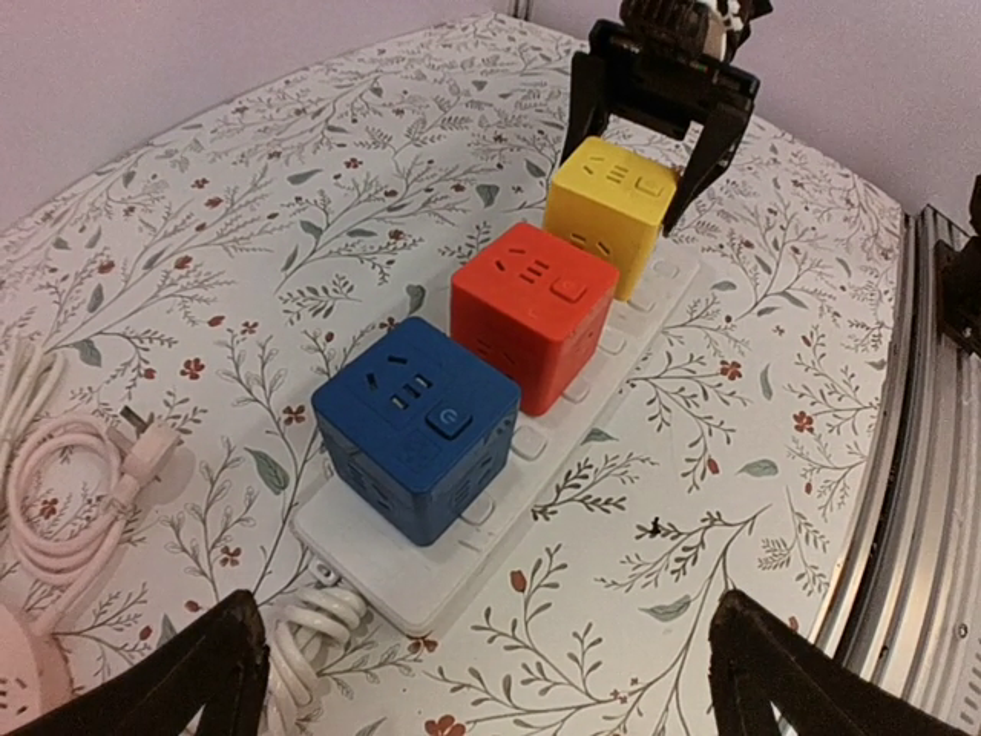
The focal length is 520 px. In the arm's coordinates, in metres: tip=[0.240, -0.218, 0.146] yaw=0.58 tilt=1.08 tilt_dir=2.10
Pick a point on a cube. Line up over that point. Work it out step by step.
Cube: at (529, 302)
Going straight down, the gripper lands at: (455, 670)
Offset right in the image ≈ 0.024 m
Offset up in the image ≈ 0.140 m
Image right, in the arm's axes = (cos(yaw), sin(yaw)) = (cos(0.58), sin(0.58)) = (0.836, 0.548)
Image up, in the arm's axes = (-sin(yaw), cos(yaw)) = (-0.548, 0.836)
Move = offset right * image right + offset up * image up = 0.024 * (0.836, 0.548) + 0.140 * (-0.548, 0.836) = (-0.057, 0.130) m
Target = tip + move = (0.240, -0.218) + (-0.057, 0.130) = (0.183, -0.088) m
Length of the move = sqrt((-0.057)^2 + 0.130^2) = 0.142 m
Lined up to begin with (within 0.02 m)? 0.142 >= 0.02, so no
